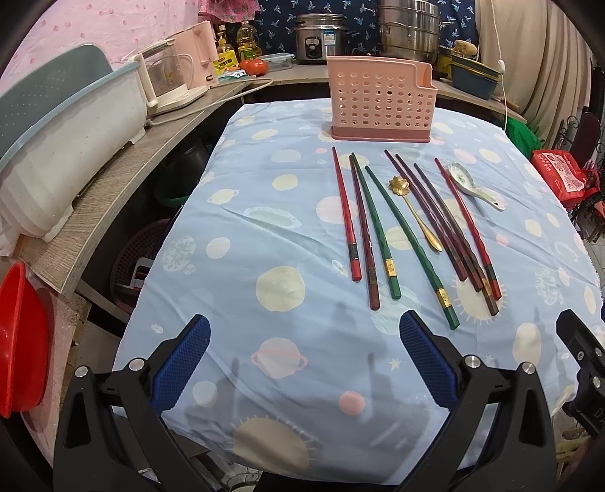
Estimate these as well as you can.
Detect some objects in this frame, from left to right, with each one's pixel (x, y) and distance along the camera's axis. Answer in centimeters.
- red tomato: [258, 67], 68.0 cm
- red chopstick: [356, 274], 20.4 cm
- pink plastic basket: [373, 98], 30.3 cm
- red chopstick: [373, 291], 19.2 cm
- green chopstick: [392, 280], 19.6 cm
- gold spoon: [399, 186], 26.8 cm
- green chopstick: [450, 313], 16.6 cm
- dark brown chopstick: [456, 260], 19.8 cm
- white ceramic spoon: [462, 178], 27.5 cm
- dark brown chopstick: [465, 256], 19.9 cm
- dark brown chopstick: [485, 288], 17.4 cm
- red chopstick: [490, 273], 18.2 cm

